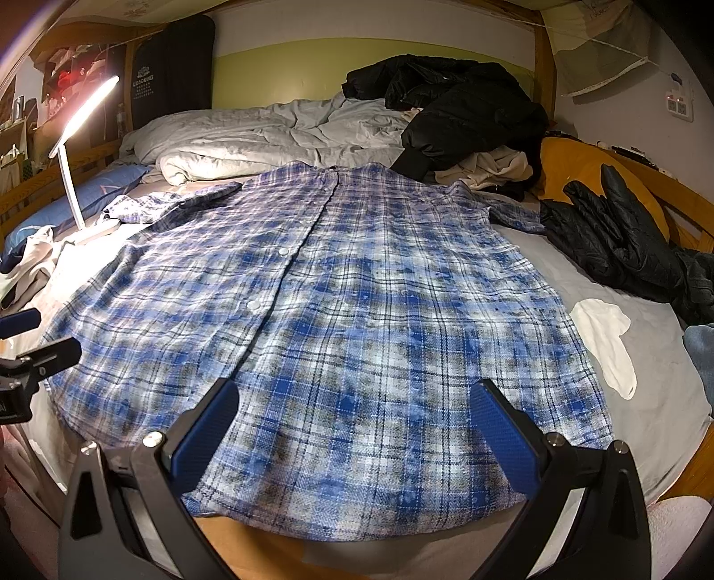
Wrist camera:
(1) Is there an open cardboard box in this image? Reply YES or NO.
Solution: NO
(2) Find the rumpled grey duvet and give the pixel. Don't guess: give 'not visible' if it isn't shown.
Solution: (268, 134)
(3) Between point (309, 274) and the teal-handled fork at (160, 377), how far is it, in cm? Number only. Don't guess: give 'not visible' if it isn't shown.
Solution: not visible
